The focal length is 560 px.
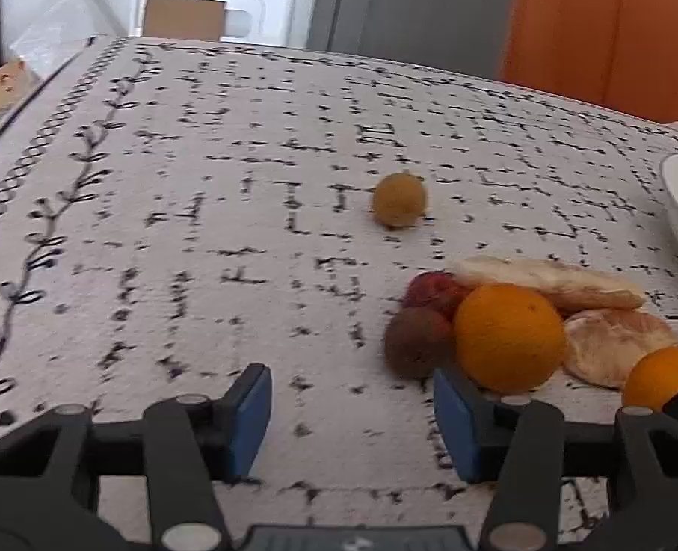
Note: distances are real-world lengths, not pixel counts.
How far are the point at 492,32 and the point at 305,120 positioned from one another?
4.951 feet

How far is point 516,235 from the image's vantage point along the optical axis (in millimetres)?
277

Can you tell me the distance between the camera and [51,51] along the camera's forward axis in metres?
1.282

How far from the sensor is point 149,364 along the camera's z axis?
0.583ft

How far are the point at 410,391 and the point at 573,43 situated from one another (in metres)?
0.687

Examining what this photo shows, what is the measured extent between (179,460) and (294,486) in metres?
0.086

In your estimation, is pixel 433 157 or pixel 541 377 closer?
pixel 541 377

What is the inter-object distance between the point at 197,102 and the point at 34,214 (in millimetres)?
146

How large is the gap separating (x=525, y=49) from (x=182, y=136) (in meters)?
0.509

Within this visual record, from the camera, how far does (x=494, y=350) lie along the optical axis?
0.603 feet

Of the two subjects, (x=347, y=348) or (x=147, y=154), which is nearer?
(x=347, y=348)

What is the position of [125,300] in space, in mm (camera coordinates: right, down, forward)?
(-79, 10, 195)

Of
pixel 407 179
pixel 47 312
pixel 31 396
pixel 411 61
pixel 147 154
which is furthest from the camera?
pixel 411 61

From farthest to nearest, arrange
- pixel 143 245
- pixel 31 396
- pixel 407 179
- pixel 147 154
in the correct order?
pixel 147 154 > pixel 407 179 > pixel 143 245 > pixel 31 396

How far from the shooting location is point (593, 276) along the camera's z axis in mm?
223

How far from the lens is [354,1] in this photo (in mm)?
1506

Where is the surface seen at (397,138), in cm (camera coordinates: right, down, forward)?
(3.7, -8.6, 34.2)

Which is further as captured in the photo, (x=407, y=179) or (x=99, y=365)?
(x=407, y=179)

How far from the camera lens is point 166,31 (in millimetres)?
1452

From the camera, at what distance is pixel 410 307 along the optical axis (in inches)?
8.27

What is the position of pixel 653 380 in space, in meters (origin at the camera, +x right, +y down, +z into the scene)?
(0.107, 0.037, 0.167)

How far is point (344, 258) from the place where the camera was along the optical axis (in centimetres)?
23.8

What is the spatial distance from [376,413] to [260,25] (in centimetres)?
156.0
